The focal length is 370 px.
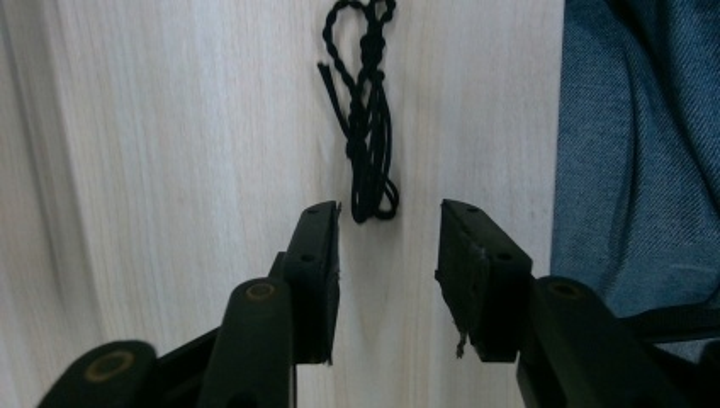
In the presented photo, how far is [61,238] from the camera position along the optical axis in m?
0.124

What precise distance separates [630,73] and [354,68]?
0.468 ft

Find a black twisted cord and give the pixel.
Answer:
(365, 119)

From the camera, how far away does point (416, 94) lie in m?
0.121

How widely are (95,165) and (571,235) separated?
0.202 meters

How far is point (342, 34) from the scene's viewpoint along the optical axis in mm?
117

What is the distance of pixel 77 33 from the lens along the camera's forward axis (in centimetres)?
11.4

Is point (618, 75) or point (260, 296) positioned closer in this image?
point (260, 296)

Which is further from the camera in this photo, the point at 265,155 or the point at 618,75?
the point at 618,75

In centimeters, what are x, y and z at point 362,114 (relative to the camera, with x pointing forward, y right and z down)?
(12.1, 0.1, -2.9)

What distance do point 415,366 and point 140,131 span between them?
0.415 feet

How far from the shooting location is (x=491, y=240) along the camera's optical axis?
8.0cm

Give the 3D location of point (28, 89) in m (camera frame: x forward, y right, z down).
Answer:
(0.116, -0.105, -0.036)

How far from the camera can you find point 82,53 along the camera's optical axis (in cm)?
11.5

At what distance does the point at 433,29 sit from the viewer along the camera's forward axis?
0.118 m

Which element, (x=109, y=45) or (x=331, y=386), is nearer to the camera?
(x=109, y=45)

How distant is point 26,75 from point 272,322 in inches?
4.79

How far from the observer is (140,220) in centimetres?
12.4
